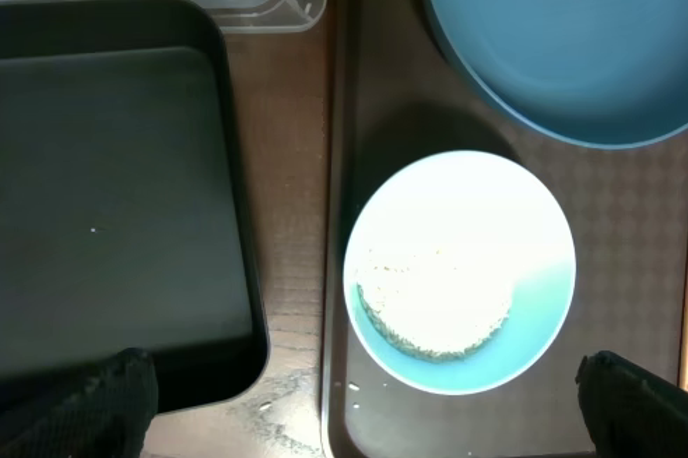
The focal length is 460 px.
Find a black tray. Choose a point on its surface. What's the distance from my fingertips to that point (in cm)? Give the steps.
Where the fingertips would meet: pixel (362, 375), depth ≈ 9.5 cm
Black tray: pixel (79, 165), depth ≈ 23.0 cm
Forward = object depth - fingertip depth = 23.0 - 9.5 = 13.5 cm
Right of the fingertips ≈ -14.6 cm
Down from the fingertips ≈ -5.9 cm
Total distance = √(forward² + right² + down²) = √(13.5² + (-14.6)² + (-5.9)²) = 20.7 cm
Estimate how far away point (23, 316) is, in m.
0.23
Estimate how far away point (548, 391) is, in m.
0.29
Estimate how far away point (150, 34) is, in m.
0.22
